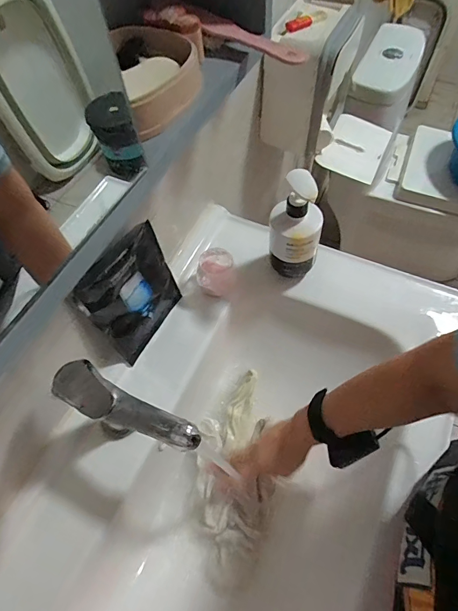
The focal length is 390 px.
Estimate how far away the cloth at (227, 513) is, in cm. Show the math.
Edge pixels: (238, 377), (238, 589)
Actual span ≈ 33.2 cm
Apparent span = 589 - 377 = 212 px
Distance = focal length × actual span / apparent span = 390 × 33.2 / 212 = 61.1 cm
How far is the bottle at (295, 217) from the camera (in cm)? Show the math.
Edge pixels: (295, 168), (295, 279)
Actual span ≈ 16.2 cm
Apparent span = 279 - 168 = 111 px
Distance = focal length × actual span / apparent span = 390 × 16.2 / 111 = 56.9 cm
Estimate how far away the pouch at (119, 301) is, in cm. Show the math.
Edge pixels: (74, 306), (155, 234)
Actual span ≈ 14.7 cm
Apparent span = √((155 - 74)² + (306 - 234)²) = 108 px
Distance = focal length × actual span / apparent span = 390 × 14.7 / 108 = 53.1 cm
